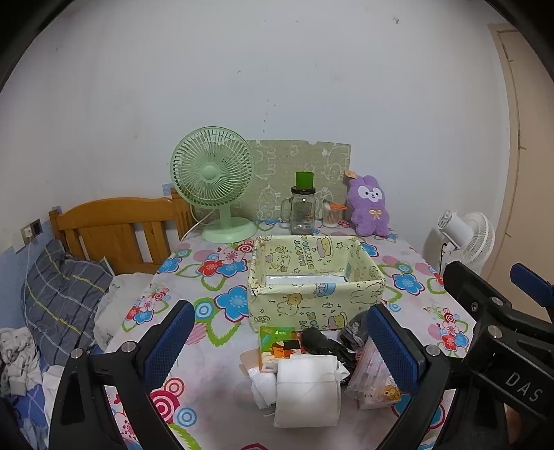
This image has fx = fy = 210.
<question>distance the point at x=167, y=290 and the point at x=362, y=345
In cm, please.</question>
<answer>Around 38.1 centimeters</answer>
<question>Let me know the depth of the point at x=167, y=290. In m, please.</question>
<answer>Around 0.397 meters</answer>
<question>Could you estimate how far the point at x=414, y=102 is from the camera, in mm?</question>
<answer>Around 575 millimeters</answer>
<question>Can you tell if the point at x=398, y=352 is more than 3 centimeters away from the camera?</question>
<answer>Yes</answer>
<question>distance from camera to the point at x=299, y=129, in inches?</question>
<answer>Around 25.2 inches</answer>
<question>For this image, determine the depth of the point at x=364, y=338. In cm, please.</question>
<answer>Around 26.6 centimeters</answer>
